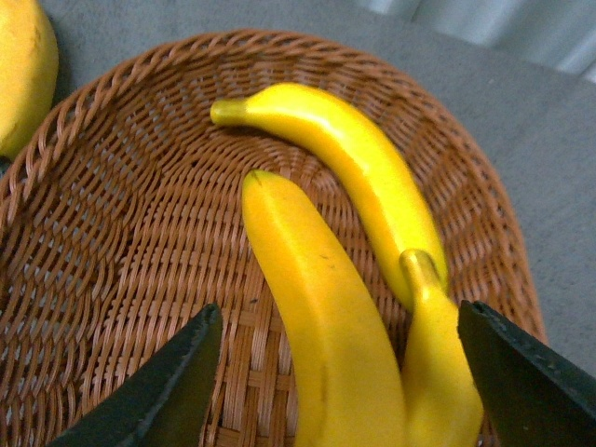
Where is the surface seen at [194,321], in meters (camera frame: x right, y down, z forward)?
(-0.024, 0.022, 0.086)

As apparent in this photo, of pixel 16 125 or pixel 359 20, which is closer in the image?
pixel 16 125

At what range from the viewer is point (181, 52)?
0.221 m

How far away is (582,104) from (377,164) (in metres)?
0.348

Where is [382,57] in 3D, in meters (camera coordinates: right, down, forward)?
(0.084, -0.173, 0.373)

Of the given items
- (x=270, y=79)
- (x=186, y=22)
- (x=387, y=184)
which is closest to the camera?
(x=387, y=184)

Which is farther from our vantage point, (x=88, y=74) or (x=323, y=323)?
(x=88, y=74)

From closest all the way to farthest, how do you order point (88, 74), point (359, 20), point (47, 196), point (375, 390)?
point (375, 390) → point (47, 196) → point (88, 74) → point (359, 20)

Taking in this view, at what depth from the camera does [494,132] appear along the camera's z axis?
34.8cm

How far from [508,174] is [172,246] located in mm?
284

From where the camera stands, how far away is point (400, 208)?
218 millimetres

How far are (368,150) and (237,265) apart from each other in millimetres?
108

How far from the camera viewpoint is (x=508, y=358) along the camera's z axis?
0.273 feet

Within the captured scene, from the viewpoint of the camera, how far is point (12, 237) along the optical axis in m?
0.150

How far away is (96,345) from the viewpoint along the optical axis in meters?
0.178

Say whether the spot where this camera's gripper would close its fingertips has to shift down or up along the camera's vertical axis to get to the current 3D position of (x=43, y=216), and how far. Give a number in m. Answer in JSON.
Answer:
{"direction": "up", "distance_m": 0.028}

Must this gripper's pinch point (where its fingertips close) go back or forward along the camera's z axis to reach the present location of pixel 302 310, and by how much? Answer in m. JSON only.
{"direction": "forward", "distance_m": 0.056}

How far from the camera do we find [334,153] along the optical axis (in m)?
0.242

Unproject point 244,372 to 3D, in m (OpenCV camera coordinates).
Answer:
(-0.028, 0.074, 0.190)

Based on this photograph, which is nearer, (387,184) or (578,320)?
(387,184)

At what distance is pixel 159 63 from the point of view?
0.702ft

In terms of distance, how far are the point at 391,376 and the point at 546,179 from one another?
10.90 inches

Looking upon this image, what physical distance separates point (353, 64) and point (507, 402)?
22.5 cm

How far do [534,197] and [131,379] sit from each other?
34.3cm

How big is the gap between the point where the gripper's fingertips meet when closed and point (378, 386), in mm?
65

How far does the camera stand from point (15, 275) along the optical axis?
15.3 cm

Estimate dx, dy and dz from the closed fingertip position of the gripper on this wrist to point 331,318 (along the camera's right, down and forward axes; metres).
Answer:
(0.006, 0.015, 0.051)
